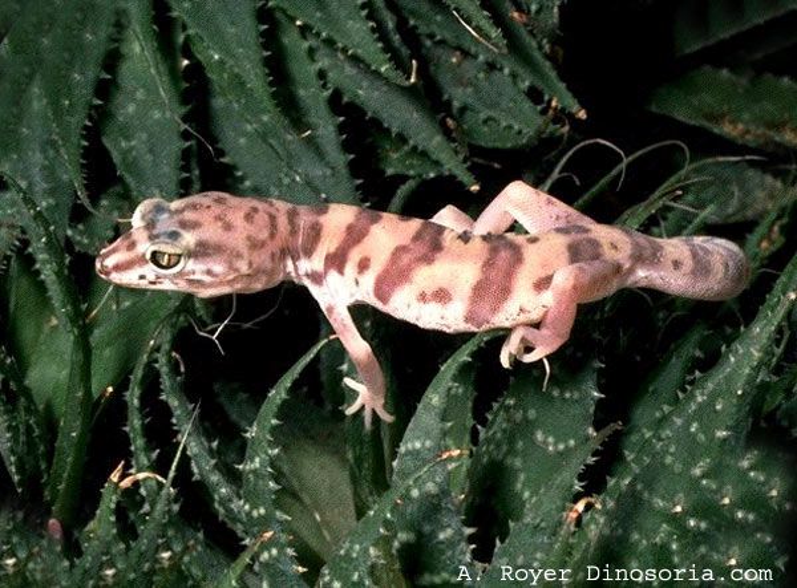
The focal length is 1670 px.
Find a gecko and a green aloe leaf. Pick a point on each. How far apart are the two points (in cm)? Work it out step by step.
Gecko: at (415, 266), depth ~ 28.2 cm
Green aloe leaf: at (531, 461), depth ~ 26.4 cm
Difference in the image plane ~ 3.6 cm
Depth difference = 28.2 - 26.4 = 1.8 cm
Total distance = sqrt(difference in the image plane**2 + depth difference**2) = sqrt(3.6**2 + 1.8**2) = 4.0 cm
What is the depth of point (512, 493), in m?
0.264
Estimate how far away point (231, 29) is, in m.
0.278
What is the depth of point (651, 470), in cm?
25.1
